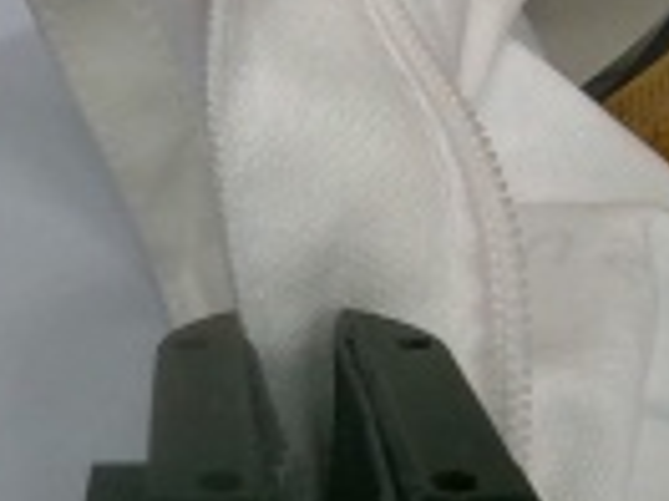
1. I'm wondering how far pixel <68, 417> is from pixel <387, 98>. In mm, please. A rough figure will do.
122 mm
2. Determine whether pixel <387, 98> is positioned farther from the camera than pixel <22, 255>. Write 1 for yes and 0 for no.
0
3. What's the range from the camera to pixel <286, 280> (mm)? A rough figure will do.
119 mm
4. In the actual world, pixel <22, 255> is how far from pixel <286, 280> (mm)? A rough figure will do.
128 mm
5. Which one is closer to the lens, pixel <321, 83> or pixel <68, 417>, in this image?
pixel <321, 83>
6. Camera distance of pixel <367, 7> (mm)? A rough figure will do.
135 mm
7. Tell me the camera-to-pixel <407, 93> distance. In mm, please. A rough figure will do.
133 mm
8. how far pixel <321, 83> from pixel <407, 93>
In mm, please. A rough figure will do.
12 mm
